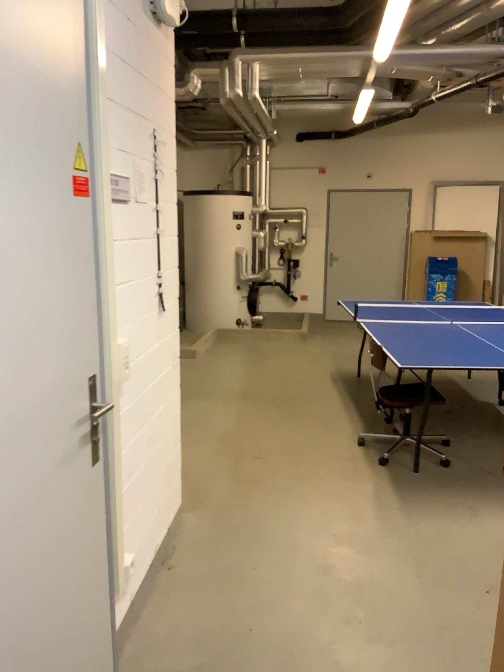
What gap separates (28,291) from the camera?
4.26 ft

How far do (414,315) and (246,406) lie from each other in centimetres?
155

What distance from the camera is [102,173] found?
1.70m

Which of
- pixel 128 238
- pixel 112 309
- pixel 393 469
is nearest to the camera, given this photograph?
pixel 112 309

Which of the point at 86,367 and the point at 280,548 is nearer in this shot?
the point at 86,367

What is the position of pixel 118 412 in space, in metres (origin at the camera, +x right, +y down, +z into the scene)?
(-0.46, 0.29, 1.98)

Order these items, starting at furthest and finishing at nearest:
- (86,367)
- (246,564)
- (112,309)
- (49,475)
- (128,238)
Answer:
(246,564) > (128,238) > (112,309) > (86,367) > (49,475)

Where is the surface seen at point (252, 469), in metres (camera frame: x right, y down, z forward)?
(0.01, 0.89, 3.57)

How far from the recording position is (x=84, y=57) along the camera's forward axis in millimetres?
1563

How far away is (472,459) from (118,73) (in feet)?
10.3

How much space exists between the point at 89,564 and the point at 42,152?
119 centimetres

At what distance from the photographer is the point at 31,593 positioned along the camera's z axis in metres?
1.36

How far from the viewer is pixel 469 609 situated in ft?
7.57

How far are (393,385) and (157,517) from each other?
204 centimetres

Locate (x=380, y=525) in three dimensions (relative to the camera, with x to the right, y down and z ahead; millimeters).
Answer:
(674, 1021, 2938)

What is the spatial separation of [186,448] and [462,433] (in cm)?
202

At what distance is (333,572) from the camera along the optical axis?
2.54m

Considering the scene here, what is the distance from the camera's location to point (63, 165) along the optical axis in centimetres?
144

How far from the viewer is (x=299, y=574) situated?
8.26 ft

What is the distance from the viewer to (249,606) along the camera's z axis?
90.8 inches

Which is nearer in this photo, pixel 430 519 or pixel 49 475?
pixel 49 475

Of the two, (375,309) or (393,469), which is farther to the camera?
(375,309)

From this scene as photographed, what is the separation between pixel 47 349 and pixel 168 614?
1.40m
